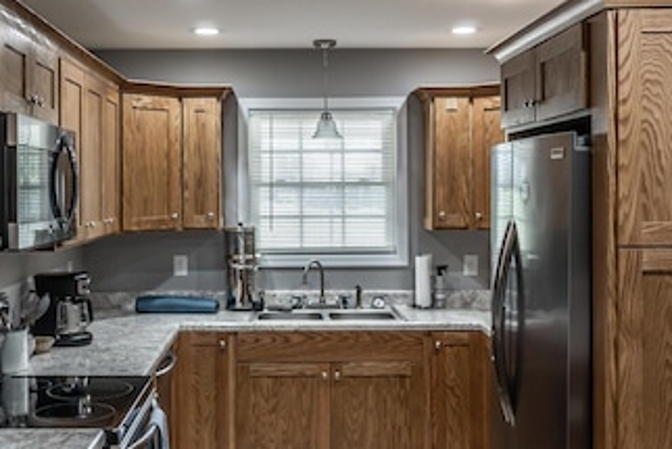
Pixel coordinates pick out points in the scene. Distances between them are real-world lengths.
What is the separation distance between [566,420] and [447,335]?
77.0 inches

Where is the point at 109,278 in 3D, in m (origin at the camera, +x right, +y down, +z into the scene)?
(-1.38, 0.33, 5.42)

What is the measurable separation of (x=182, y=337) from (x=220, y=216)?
851 mm

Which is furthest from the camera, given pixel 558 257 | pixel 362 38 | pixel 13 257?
pixel 362 38

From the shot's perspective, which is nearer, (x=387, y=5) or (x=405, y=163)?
(x=387, y=5)

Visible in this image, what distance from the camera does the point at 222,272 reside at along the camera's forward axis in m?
5.51

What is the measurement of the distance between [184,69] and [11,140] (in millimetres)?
2840

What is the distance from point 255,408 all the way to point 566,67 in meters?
2.56

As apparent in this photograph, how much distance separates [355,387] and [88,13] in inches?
91.7

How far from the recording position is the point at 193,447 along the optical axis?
4710 millimetres

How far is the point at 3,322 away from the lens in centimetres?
351

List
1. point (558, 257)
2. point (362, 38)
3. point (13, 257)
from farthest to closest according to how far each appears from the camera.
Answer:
point (362, 38), point (13, 257), point (558, 257)

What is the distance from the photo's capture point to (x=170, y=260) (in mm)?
5478

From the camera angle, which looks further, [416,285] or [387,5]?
[416,285]

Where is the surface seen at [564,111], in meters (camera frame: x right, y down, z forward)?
(0.74, -0.37, 3.02)

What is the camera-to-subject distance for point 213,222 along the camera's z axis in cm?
521

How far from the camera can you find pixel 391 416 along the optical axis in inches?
188

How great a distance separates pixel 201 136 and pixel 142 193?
47cm

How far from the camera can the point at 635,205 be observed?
273cm

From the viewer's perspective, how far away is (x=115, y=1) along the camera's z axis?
4104 millimetres

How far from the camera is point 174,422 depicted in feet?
15.3

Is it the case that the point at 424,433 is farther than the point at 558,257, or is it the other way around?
the point at 424,433

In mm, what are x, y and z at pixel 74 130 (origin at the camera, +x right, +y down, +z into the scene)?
(-1125, -403, 3823)
